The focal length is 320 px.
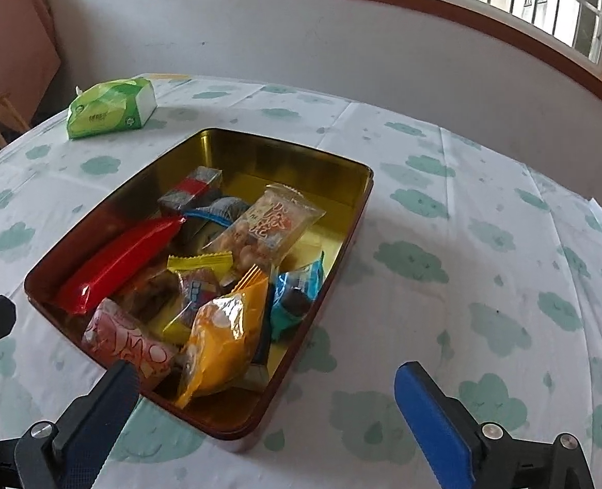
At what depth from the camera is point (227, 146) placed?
30.6 cm

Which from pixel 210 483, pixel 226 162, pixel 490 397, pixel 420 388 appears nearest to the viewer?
pixel 420 388

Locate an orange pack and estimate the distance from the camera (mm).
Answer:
(223, 341), 129 mm

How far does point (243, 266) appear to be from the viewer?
0.196 metres

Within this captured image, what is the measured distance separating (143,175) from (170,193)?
31 mm

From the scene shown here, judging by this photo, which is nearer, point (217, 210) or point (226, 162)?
point (217, 210)

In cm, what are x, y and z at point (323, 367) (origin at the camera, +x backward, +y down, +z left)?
(-18.7, 7.6, -1.5)

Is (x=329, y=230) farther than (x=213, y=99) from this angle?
No

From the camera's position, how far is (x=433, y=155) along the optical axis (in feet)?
1.367

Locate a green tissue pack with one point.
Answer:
(112, 108)

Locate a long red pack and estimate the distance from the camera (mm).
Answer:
[120,263], 181 mm

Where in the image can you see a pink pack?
[130, 346]

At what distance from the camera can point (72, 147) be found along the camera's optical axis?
37.6 centimetres

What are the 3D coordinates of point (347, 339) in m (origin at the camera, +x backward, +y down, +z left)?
(-0.203, 0.062, -0.032)

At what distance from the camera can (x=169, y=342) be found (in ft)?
0.527

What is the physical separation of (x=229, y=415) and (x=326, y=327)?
3.40 inches

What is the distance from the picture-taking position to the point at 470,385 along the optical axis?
0.601 feet

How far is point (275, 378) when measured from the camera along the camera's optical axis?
0.130 meters

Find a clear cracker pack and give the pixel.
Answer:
[270,227]

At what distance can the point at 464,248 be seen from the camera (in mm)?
282

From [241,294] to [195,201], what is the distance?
0.121 meters

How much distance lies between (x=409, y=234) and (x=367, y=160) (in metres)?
0.131
